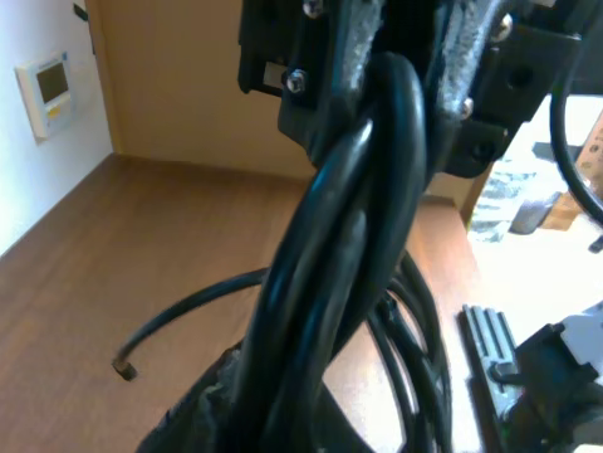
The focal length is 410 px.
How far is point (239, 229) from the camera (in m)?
0.768
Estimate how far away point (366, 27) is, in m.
0.073
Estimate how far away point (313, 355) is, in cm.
6.3
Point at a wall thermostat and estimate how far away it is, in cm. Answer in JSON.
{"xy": [49, 98], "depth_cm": 72.6}
